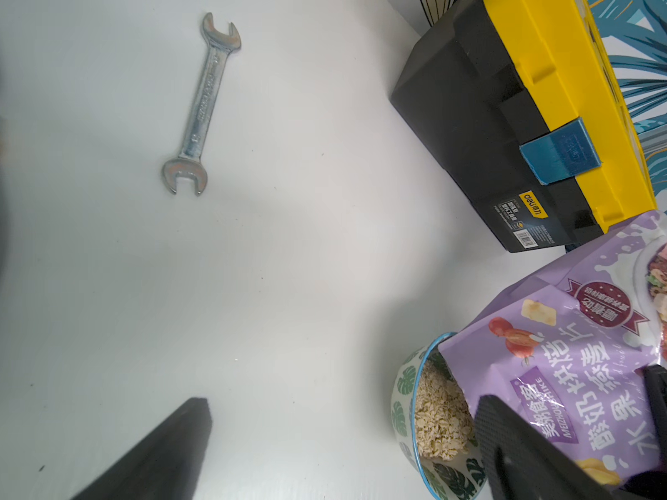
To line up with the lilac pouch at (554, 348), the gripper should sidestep right.
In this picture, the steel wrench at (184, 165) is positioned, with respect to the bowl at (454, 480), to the left.
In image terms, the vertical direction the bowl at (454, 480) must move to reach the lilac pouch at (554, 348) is up.
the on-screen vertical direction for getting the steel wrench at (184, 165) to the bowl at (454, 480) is down
